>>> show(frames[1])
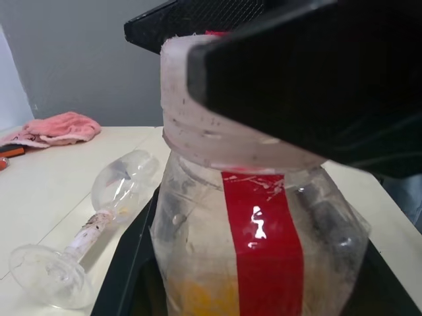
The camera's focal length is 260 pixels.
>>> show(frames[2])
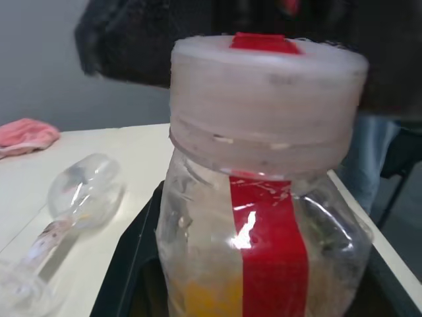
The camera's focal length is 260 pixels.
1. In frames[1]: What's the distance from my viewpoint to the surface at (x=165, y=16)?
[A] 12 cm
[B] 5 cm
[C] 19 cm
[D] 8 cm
D
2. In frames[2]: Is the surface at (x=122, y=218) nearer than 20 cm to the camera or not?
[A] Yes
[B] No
B
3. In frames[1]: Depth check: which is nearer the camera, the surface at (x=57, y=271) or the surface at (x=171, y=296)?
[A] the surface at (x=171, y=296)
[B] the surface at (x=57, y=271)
A
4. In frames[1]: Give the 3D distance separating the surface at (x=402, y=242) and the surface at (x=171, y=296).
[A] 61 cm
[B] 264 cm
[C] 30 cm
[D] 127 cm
C
